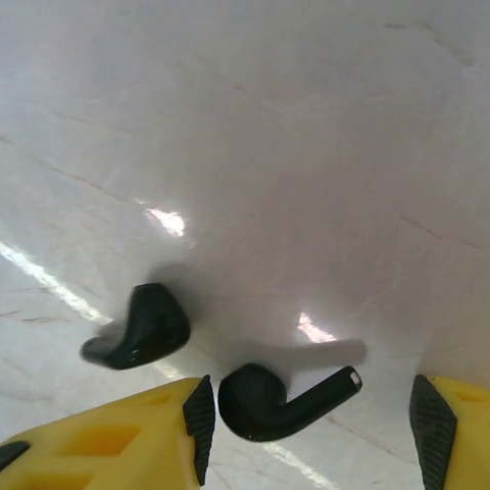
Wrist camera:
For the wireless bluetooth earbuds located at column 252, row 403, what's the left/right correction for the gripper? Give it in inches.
Approximately 0.5 inches left.

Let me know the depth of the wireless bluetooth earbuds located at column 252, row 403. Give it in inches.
It's roughly 3.4 inches from the lens.

